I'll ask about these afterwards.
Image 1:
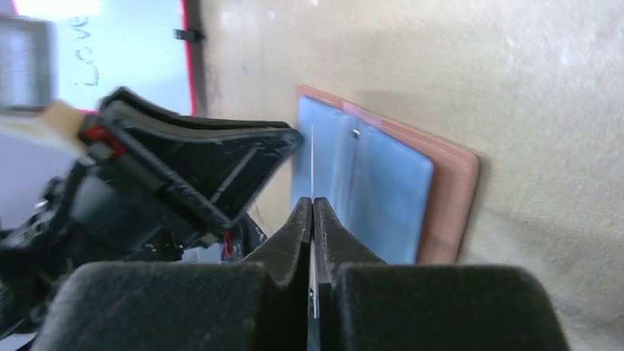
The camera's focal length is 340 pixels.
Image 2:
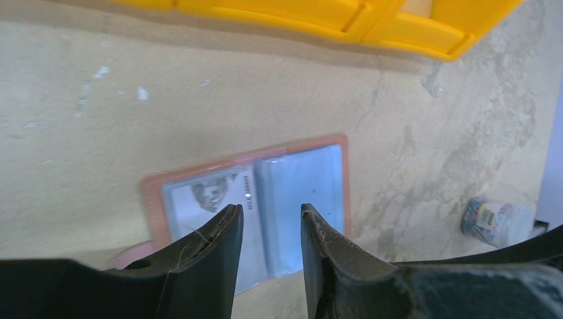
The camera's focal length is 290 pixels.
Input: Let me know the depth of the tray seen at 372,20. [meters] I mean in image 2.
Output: The tray seen at 372,20 sits about 0.181 metres away.
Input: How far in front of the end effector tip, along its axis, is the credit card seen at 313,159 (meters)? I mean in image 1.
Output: 0.076 metres.
